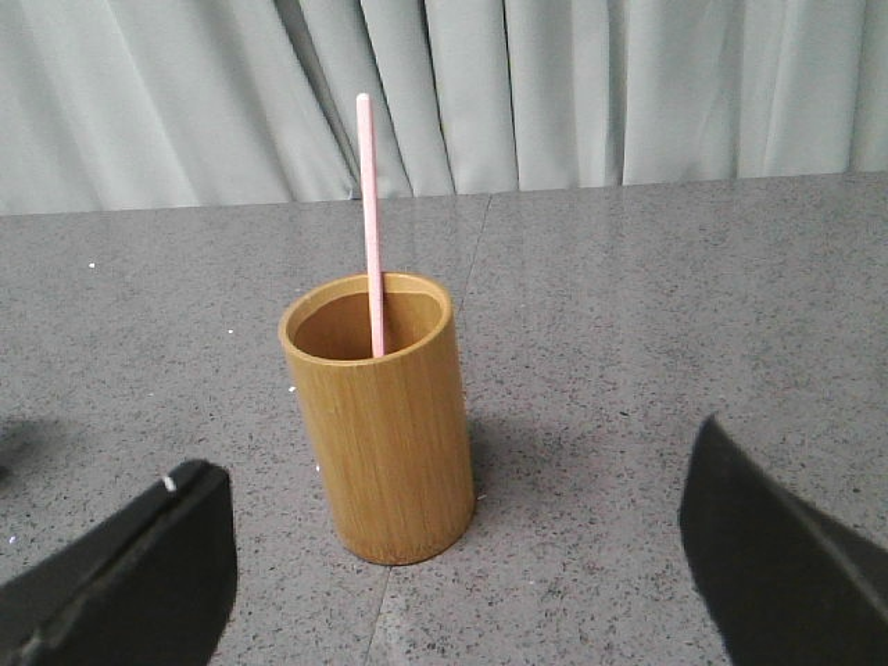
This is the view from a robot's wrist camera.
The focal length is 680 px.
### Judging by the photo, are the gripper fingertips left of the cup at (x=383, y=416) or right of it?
right

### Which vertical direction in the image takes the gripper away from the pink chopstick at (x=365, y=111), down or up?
down

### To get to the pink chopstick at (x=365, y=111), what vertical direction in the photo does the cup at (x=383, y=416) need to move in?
up

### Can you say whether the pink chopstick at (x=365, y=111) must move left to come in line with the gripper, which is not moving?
no

